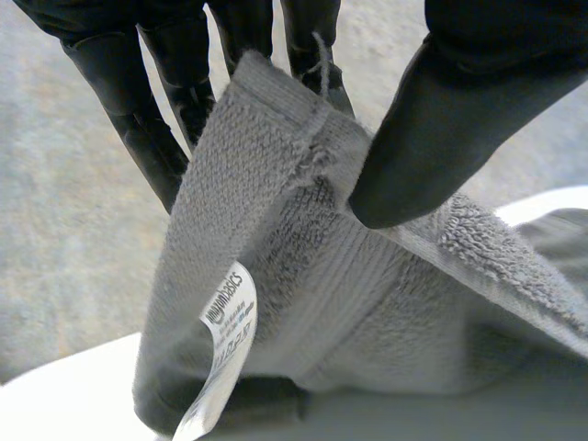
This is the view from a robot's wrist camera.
Let me know the depth of the surface at (79, 231). [inches] Format: JSON
Answer: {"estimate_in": 22.6}
Of the surface at (367, 37) and the surface at (146, 252), which has the smaller depth? Format: JSON
Answer: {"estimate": "surface at (146, 252)"}
Give me the depth of the surface at (49, 317). [inches] Format: JSON
Answer: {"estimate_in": 22.1}
Which one is closer up, the surface at (39, 270) or the surface at (573, 116)? Format: JSON
Answer: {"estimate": "surface at (39, 270)"}
Along the viewing direction, how far away is the surface at (62, 263), in inches? Format: JSON
Answer: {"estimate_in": 22.3}
